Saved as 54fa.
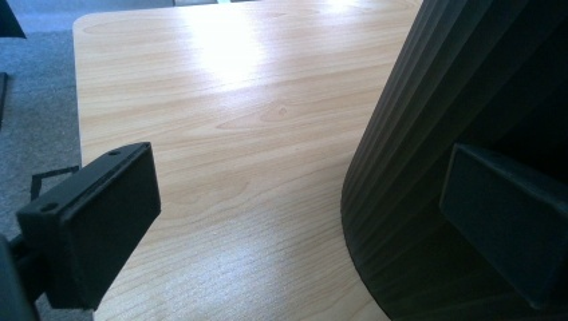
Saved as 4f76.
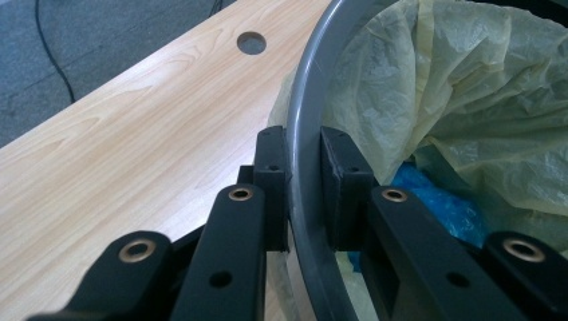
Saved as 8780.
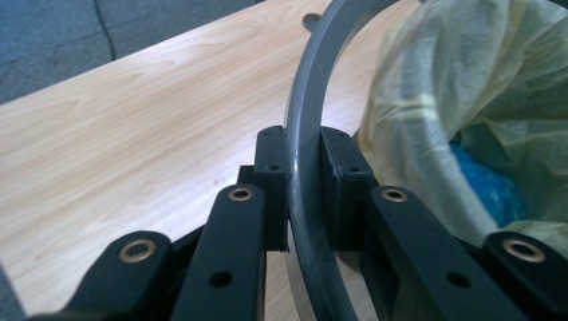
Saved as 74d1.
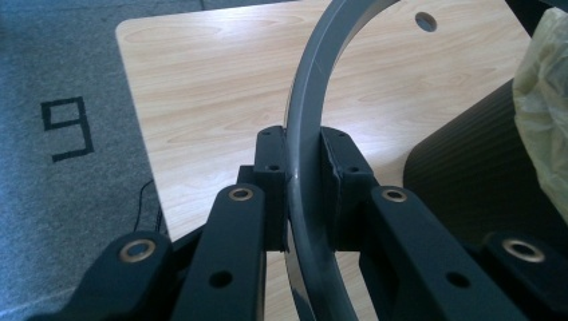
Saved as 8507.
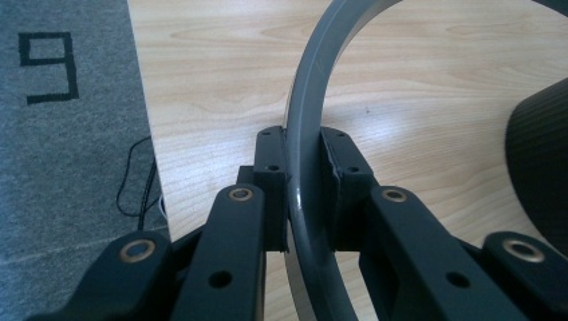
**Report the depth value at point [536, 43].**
About 36.5 cm

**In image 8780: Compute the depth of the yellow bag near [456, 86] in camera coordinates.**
About 23.7 cm

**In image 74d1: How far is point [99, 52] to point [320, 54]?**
About 123.3 cm

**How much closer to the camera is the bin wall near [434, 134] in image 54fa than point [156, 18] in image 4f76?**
116.4 cm

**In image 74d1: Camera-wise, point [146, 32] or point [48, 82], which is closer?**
Point [146, 32]

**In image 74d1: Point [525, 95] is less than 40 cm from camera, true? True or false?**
True

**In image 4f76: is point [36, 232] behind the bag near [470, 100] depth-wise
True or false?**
True

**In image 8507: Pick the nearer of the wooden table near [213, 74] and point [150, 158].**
The wooden table near [213, 74]

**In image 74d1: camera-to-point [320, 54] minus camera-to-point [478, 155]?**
About -20.1 cm

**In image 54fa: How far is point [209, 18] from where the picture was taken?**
About 34.8 cm

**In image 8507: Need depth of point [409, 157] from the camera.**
About 26.3 cm

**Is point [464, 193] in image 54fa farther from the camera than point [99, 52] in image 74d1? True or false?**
False

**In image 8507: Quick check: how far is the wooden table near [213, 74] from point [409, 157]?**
About 18.5 cm

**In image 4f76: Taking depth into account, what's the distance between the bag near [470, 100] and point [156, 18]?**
About 138.5 cm

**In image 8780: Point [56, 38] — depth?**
About 110.8 cm

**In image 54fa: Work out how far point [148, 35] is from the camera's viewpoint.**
About 31.2 cm

